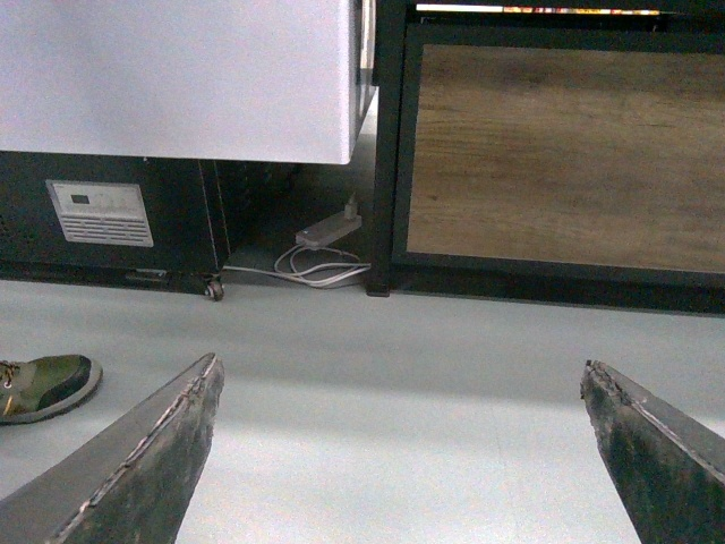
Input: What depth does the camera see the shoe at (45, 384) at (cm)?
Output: 73.7 cm.
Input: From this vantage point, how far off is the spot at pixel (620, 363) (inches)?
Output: 32.6 in.
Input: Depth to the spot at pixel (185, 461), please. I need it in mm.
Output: 83 mm.
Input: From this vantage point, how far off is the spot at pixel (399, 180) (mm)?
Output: 854 mm.
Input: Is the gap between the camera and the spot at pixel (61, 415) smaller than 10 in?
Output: No.
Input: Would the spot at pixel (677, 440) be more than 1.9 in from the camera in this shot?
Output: Yes.
